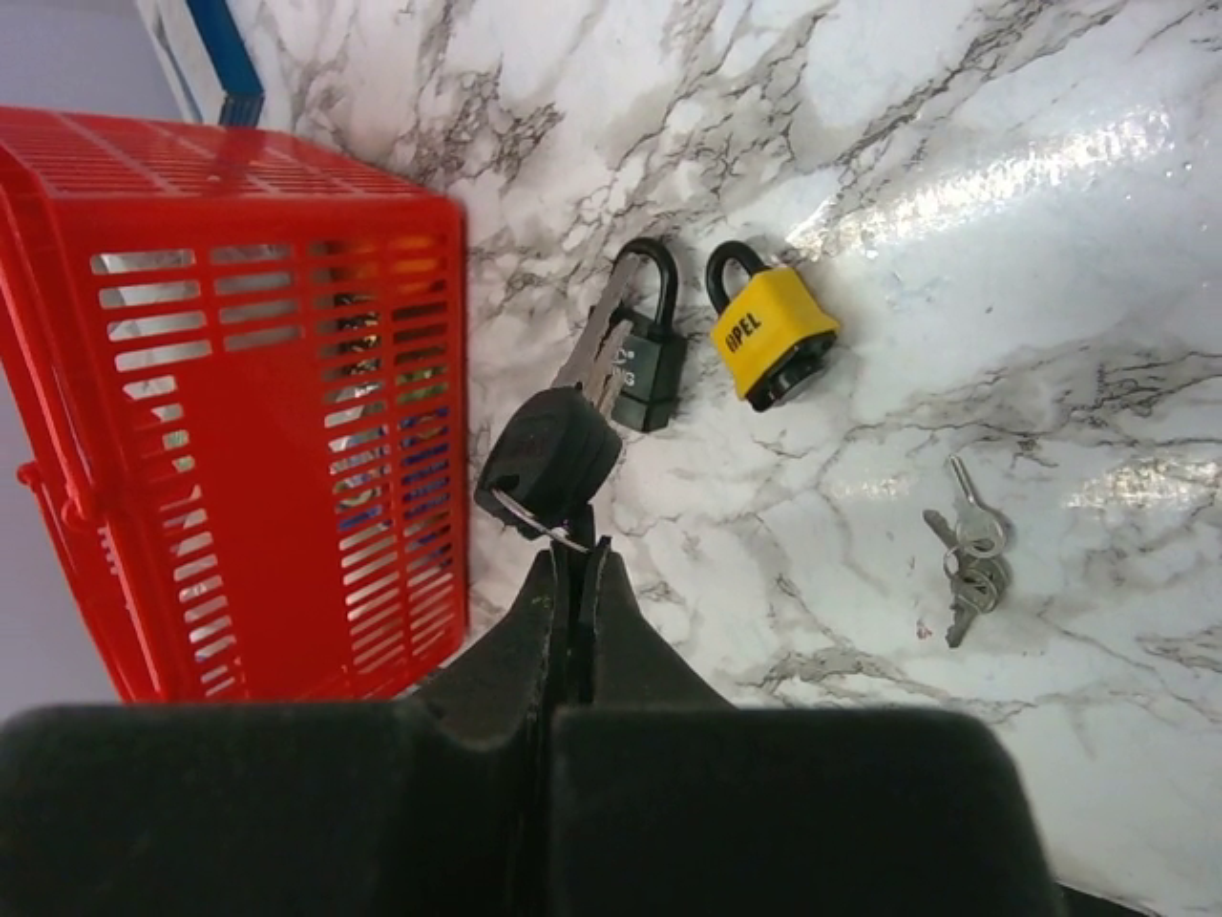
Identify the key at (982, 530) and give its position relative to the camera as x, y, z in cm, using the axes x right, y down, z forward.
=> (13.9, 2.6, 28.3)
